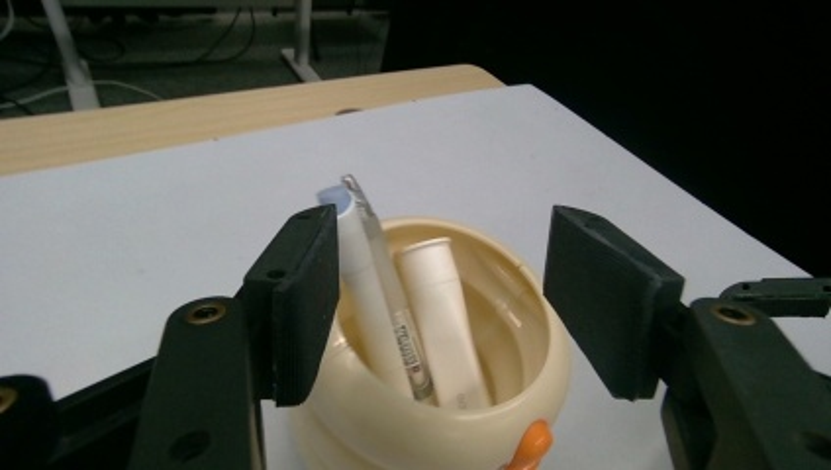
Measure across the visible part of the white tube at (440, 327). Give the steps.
Physical size ≈ 1.8 cm
Edges: (419, 333), (466, 320)
Size in the image = √((466 − 419)² + (333 − 320)²) = 49 px
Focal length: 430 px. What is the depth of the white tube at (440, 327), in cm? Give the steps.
Distance = focal length × physical size / size in the image = 430 × 1.8 / 49 = 15.8 cm
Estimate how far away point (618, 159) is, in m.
0.458
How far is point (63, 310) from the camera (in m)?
0.219
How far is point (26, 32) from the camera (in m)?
1.416
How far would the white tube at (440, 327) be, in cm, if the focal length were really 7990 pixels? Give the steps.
Distance = focal length × physical size / size in the image = 7990 × 1.8 / 49 = 293.5 cm
